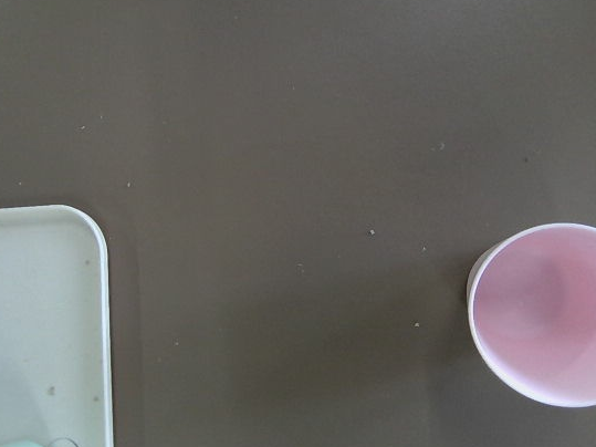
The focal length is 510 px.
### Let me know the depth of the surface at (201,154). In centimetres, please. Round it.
33 centimetres

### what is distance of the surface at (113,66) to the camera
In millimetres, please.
345 millimetres

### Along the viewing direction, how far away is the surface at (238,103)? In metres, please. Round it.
0.33 metres

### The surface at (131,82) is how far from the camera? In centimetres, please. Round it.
34 centimetres

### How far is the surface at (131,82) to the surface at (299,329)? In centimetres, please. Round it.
20 centimetres

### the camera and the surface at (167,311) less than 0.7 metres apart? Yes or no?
Yes

